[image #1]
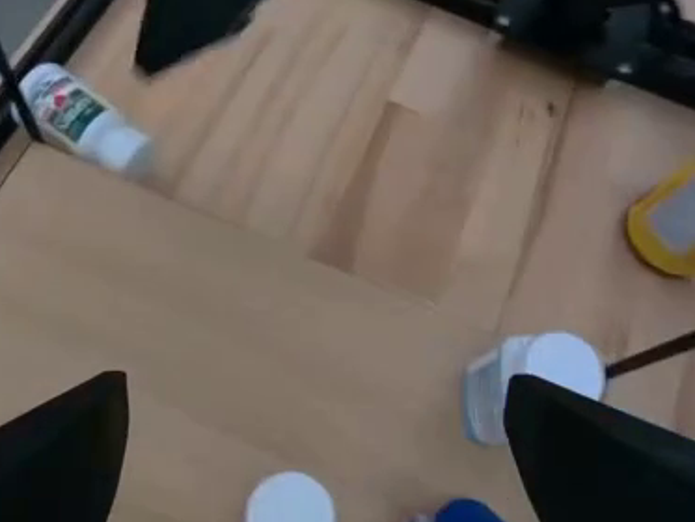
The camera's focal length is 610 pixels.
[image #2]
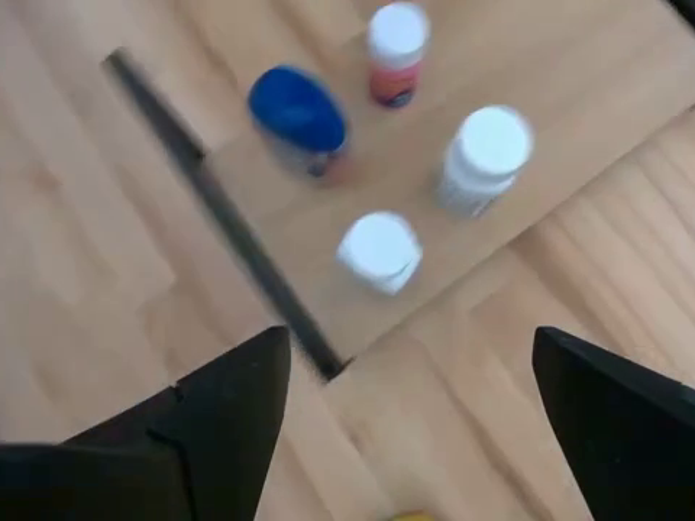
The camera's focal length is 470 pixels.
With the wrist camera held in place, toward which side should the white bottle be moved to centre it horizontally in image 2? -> Left
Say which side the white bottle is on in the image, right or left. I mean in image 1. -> Left
